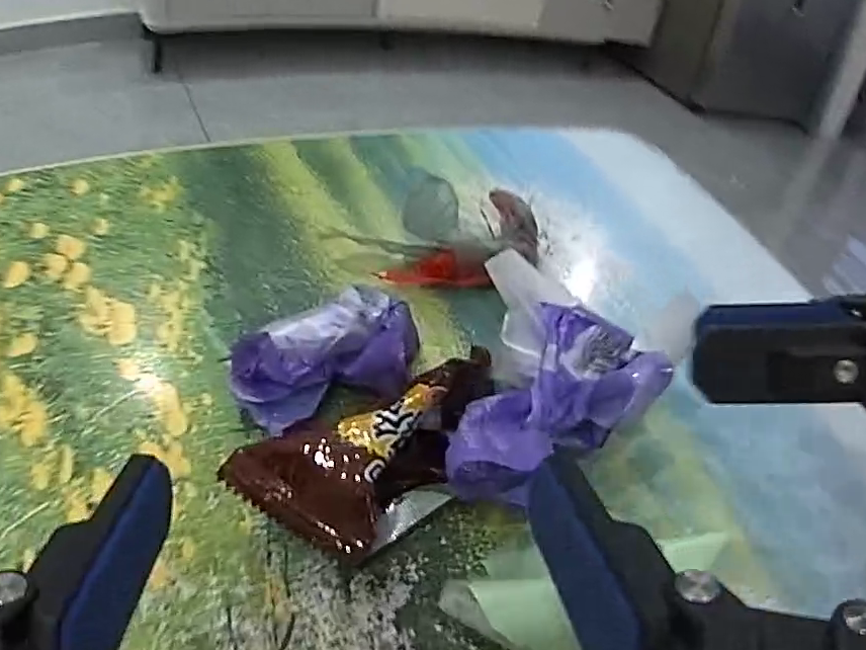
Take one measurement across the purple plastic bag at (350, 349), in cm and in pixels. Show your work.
Real size ≈ 6.8 cm
Opposite edges: (231, 388), (415, 328)
Size in the image = √((415 - 231)² + (388 - 328)²) = 194 px
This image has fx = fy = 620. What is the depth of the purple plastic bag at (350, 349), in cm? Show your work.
Depth = focal length × real size / size in the image = 620 × 6.8 / 194 = 21.7 cm
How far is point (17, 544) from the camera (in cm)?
16.3
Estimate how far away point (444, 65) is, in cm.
186.2
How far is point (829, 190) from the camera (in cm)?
185.0
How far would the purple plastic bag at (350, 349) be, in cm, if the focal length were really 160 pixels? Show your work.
Depth = focal length × real size / size in the image = 160 × 6.8 / 194 = 5.6 cm
